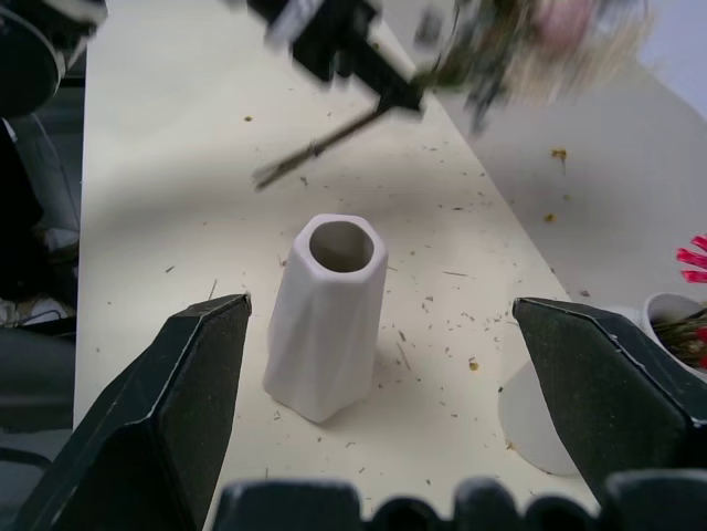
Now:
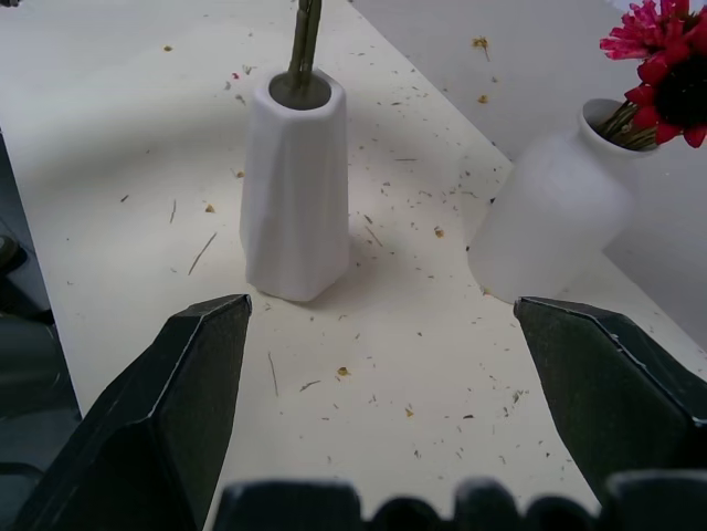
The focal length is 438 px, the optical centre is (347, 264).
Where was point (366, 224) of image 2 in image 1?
[398, 340]
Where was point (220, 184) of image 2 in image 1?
[263, 270]
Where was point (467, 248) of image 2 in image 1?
[500, 389]
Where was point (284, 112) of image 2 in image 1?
[320, 271]
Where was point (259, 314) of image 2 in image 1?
[267, 422]
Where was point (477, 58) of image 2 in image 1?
[552, 169]
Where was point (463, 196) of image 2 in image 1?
[507, 326]
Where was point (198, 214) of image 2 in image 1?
hidden
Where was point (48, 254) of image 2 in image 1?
[85, 317]
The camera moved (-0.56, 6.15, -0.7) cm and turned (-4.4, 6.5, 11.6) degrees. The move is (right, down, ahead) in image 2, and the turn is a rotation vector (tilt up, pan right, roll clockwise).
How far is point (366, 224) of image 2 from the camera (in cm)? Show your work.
In image 1: (398, 340)
Lens distortion: small
Corrected for the turn = (398, 340) rotated by (4.4, -6.5, -11.6) degrees = (359, 299)
Disparity in y = 299 − 224 = 75 px
Pixels from centre = 299 − 264 = 35 px
Depth = (focal length × move down − pixels from centre × move ahead) / disparity = (438 × 6.15 − 35 × (-0.7)) / 75 = (2693.7 − (-24.5)) / 75 = 2718.2 / 75 = 36.2 cm
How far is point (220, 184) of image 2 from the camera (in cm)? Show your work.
In image 1: (263, 270)
Lens distortion: small
Corrected for the turn = (263, 270) rotated by (4.4, -6.5, -11.6) degrees = (210, 259)
Disparity in y = 259 − 184 = 75 px
Pixels from centre = 259 − 264 = -5 px
Depth = (focal length × move down − pixels from centre × move ahead) / disparity = (438 × 6.15 − (-5) × (-0.7)) / 75 = (2693.7 − 3.5) / 75 = 2690.2 / 75 = 35.9 cm
